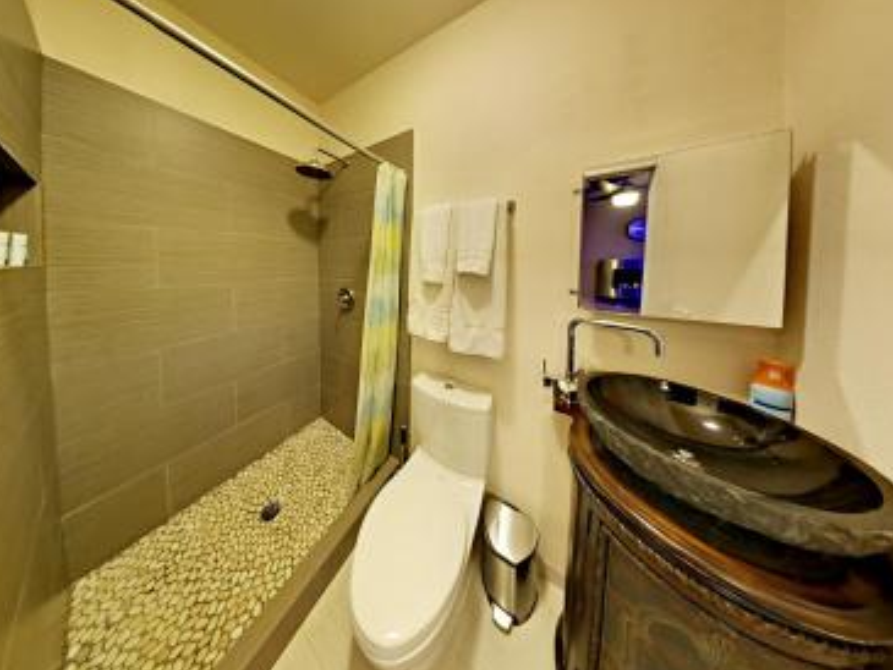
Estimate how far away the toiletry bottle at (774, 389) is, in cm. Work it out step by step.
Endpoints: (772, 358), (772, 414)
Physical span ≈ 14.0 cm
Apparent span = 414 - 358 = 56 px
Focal length ≈ 320 px
Distance = focal length × physical span / apparent span = 320 × 14.0 / 56 = 80.0 cm
